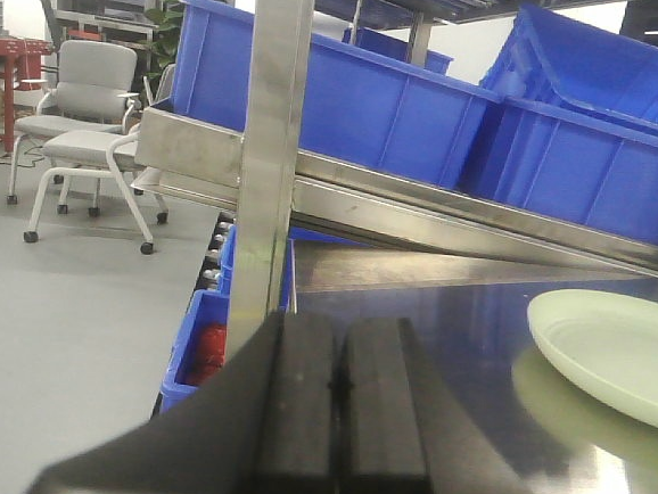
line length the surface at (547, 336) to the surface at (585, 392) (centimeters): 7.8
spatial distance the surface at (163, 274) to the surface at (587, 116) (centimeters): 191.1
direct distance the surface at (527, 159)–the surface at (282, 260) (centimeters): 36.6
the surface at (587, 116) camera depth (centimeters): 74.8
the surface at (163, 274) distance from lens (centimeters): 233.1
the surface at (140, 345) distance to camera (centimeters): 179.9
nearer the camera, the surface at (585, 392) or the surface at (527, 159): surface at (585, 392)
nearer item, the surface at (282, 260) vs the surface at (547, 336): surface at (547, 336)
